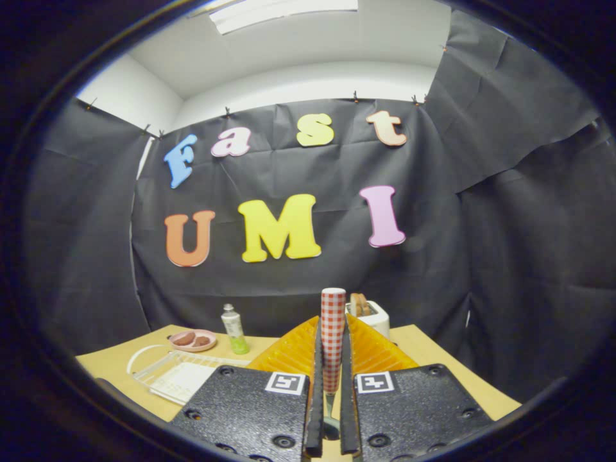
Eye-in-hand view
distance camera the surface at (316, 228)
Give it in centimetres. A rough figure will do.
88 cm
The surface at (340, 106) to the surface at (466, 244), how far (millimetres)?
1104 mm
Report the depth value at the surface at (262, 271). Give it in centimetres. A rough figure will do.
86 cm
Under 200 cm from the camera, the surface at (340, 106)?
yep
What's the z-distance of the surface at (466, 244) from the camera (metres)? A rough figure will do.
0.78 m
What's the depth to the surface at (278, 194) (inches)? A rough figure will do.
36 in
